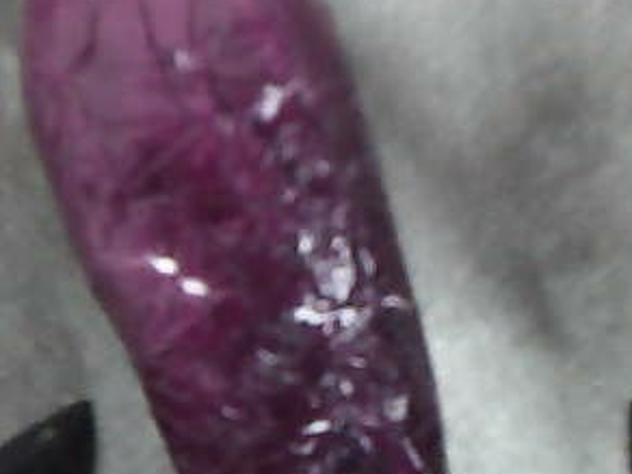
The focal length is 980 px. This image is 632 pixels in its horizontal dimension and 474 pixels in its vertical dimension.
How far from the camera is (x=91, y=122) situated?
0.118 metres

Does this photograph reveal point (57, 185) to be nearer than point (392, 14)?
Yes

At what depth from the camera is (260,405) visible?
0.122 m

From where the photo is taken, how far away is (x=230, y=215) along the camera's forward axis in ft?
0.387

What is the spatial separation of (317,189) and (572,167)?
60mm

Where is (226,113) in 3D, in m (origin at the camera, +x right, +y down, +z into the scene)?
(-0.011, -0.015, 0.117)

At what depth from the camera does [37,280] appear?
6.21 inches

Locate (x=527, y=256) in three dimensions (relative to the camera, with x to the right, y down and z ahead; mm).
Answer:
(35, 3, 162)

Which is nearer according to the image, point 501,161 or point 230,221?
point 230,221

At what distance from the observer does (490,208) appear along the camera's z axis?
6.37 inches

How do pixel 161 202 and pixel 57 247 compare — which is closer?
pixel 161 202

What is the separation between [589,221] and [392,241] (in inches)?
1.93

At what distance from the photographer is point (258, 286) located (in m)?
0.119

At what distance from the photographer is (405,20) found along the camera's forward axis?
0.525ft

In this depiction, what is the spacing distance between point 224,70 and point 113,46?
13 mm

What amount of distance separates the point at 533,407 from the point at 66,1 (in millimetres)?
98

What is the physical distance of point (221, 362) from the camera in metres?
0.121

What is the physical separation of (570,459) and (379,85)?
70mm

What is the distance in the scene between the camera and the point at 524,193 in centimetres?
16.2

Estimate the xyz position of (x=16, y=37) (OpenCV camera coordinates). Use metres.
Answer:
(-0.047, -0.031, 0.156)
